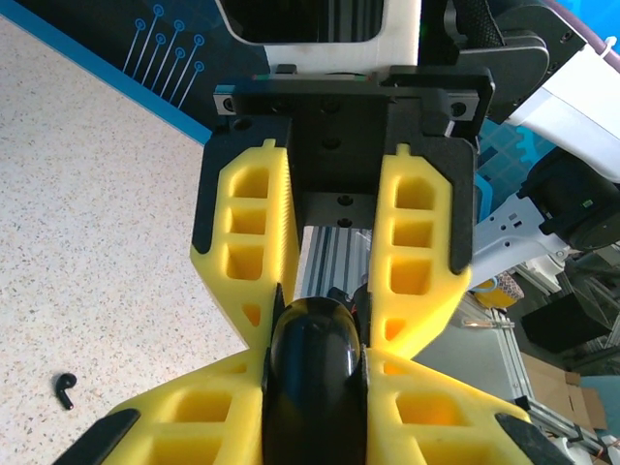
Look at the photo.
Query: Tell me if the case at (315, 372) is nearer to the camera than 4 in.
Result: Yes
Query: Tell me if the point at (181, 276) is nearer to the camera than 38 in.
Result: Yes
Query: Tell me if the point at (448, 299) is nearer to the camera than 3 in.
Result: No
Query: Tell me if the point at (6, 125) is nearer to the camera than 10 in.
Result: No
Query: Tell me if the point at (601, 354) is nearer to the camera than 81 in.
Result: No
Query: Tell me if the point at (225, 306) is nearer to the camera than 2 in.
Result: No
